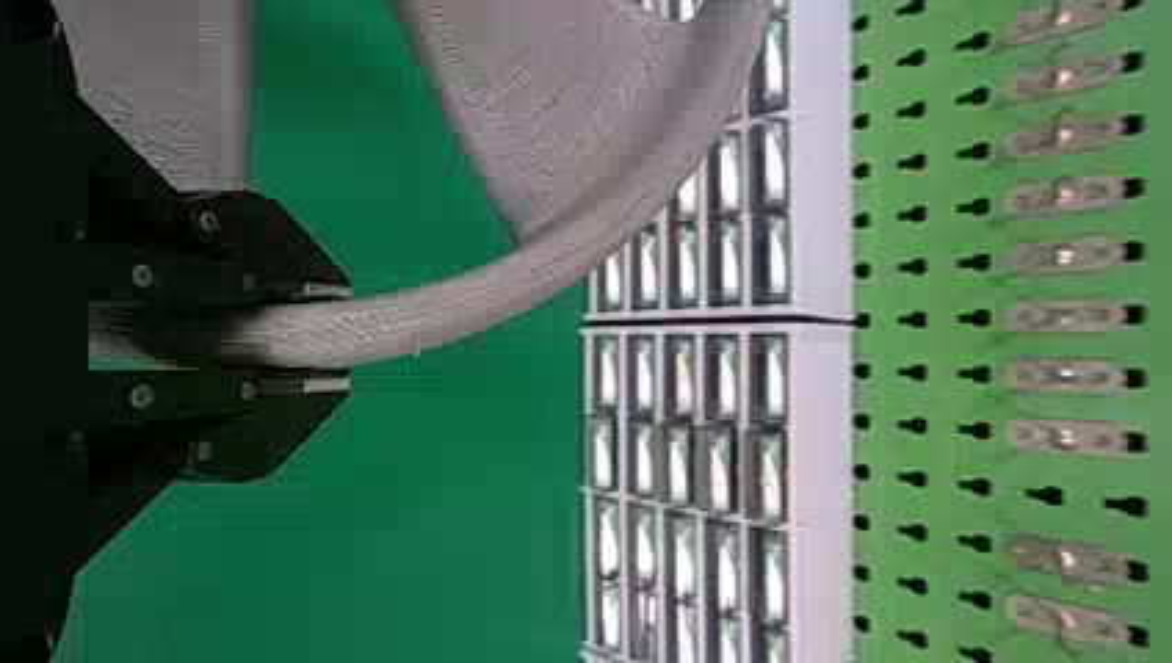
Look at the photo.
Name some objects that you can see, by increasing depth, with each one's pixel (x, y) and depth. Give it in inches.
1. metal bracket: [1107, 440], 18.4 in
2. metal bracket: [1098, 252], 18.6 in
3. metal bracket: [1087, 564], 18.6 in
4. metal bracket: [1073, 625], 18.7 in
5. metal bracket: [1093, 70], 18.8 in
6. metal bracket: [1071, 377], 18.9 in
7. metal bracket: [1068, 194], 19.1 in
8. metal bracket: [1062, 313], 19.1 in
9. metal bracket: [1068, 133], 19.2 in
10. green perforated board: [941, 487], 21.3 in

